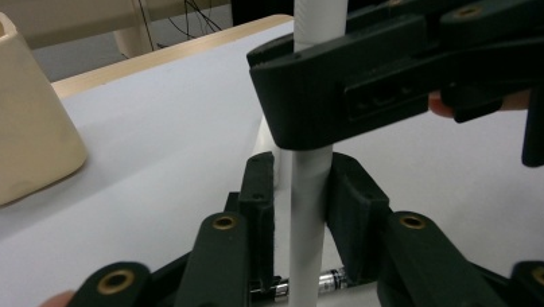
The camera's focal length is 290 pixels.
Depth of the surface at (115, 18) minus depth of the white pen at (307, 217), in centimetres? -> 134.3 cm
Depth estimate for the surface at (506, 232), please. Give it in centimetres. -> 20.5 cm
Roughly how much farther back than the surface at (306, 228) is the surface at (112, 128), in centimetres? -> 20.1 cm
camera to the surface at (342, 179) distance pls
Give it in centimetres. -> 8.1 cm
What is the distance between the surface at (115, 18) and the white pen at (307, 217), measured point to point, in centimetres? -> 169.5 cm
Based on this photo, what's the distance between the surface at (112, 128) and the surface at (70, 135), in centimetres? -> 6.9 cm
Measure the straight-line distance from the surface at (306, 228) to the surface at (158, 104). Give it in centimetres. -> 28.3 cm
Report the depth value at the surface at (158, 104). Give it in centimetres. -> 32.9 cm
